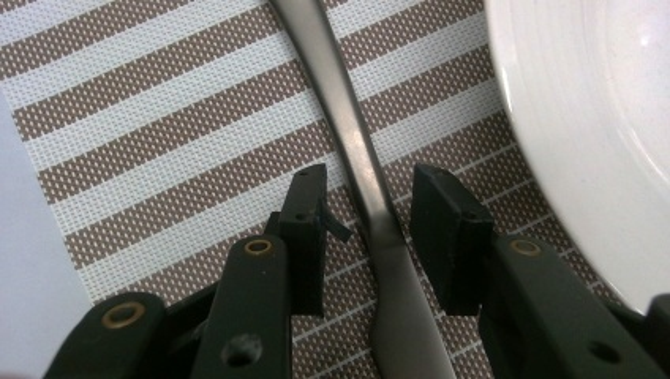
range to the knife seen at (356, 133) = 0.110 metres.
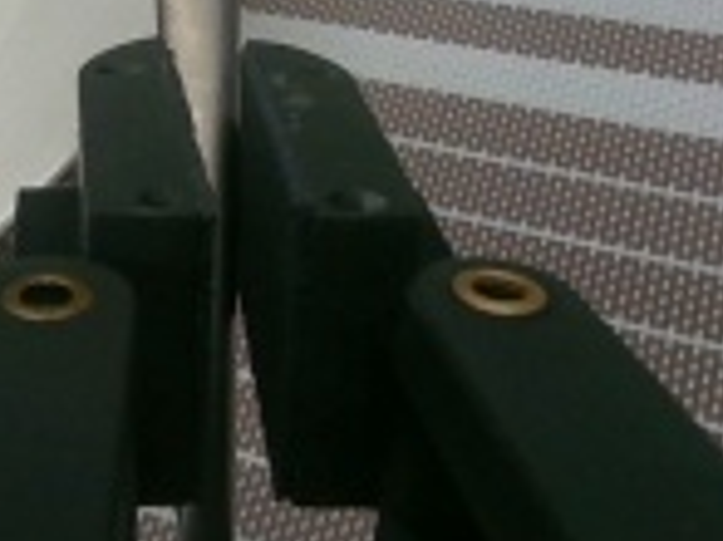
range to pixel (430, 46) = 0.210 metres.
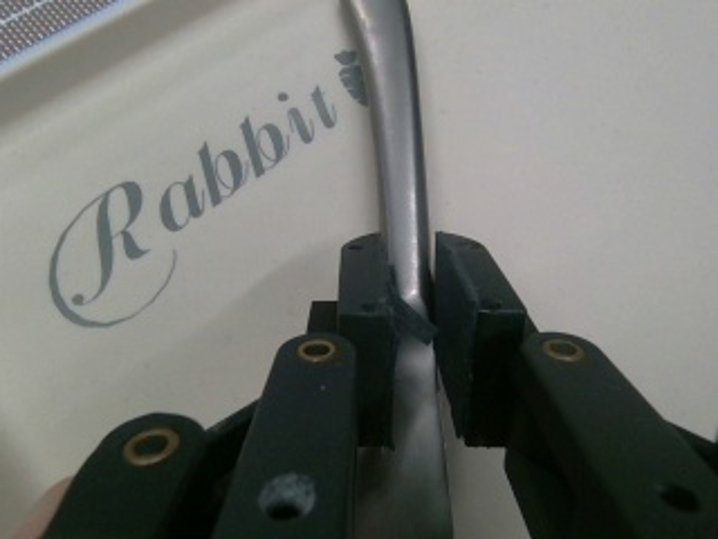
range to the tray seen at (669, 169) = 0.136 metres.
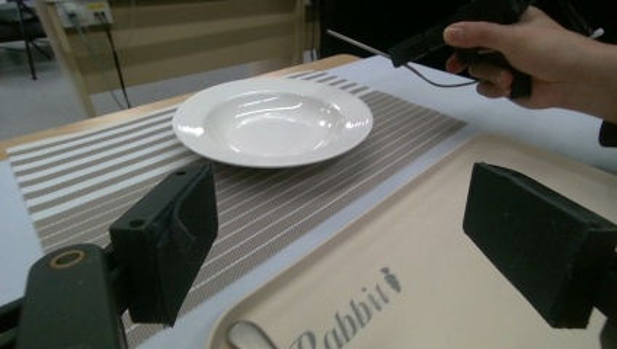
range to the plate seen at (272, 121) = 0.392 metres.
